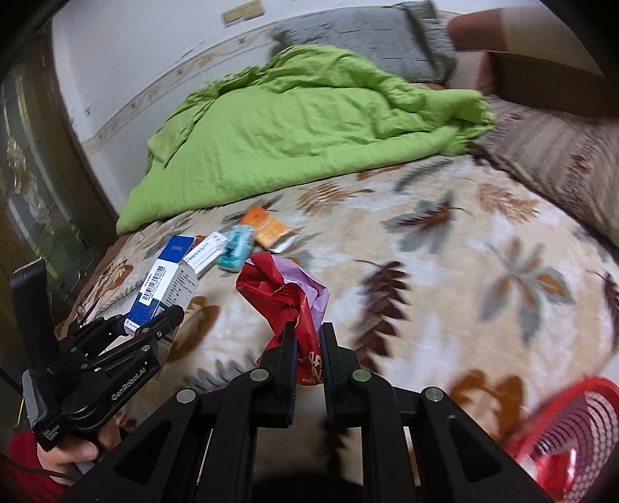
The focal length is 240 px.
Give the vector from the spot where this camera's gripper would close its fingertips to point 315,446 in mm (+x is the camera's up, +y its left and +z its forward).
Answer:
(-114, -7, 28)

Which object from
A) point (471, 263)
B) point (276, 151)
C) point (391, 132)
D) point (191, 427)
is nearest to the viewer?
point (191, 427)

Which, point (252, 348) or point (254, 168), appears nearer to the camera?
point (252, 348)

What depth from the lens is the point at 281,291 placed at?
132 mm

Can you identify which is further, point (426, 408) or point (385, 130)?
point (385, 130)

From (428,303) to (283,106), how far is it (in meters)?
0.672

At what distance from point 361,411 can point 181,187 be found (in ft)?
2.398

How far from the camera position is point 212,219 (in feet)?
1.830

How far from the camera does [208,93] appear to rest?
23.49 inches

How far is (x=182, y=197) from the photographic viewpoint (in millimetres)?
615

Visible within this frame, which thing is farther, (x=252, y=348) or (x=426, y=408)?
(x=252, y=348)

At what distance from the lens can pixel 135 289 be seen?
1.361 ft

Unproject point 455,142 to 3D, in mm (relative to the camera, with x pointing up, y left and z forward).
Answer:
(323, -388, 461)

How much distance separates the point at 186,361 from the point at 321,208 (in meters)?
0.346

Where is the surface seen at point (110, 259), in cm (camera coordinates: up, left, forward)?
(2.8, 66.9, 61.2)

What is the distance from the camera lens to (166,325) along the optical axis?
0.173 meters

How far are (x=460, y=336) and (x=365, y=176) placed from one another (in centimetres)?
41.7

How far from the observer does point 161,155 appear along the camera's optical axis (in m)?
0.628

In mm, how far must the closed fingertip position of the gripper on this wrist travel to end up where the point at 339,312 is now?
126

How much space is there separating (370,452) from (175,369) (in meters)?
0.275

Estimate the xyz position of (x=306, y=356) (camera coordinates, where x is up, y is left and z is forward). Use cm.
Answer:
(-4.5, -0.1, 11.4)

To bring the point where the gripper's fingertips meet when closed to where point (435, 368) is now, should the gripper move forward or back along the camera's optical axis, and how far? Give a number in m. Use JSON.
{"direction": "forward", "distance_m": 0.040}

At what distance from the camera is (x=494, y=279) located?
206mm

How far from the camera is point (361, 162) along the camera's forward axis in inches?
20.04

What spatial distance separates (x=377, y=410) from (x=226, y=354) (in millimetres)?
221

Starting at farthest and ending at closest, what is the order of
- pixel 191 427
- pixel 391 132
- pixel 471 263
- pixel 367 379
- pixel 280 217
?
pixel 391 132 > pixel 280 217 > pixel 471 263 > pixel 367 379 > pixel 191 427

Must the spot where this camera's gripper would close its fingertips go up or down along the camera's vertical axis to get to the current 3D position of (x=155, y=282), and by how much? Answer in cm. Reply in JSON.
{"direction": "up", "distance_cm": 2.2}
